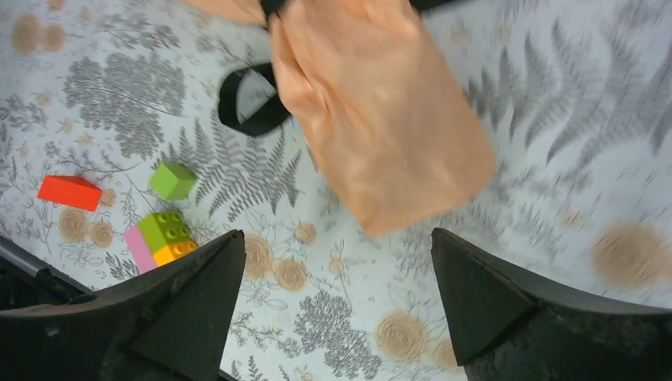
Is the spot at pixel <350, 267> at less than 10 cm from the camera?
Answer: No
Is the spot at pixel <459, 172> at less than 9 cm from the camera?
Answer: No
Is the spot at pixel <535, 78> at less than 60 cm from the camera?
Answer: Yes
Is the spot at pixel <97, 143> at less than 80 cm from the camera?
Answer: Yes
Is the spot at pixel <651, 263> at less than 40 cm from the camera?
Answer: Yes
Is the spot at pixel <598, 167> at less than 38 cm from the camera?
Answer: Yes
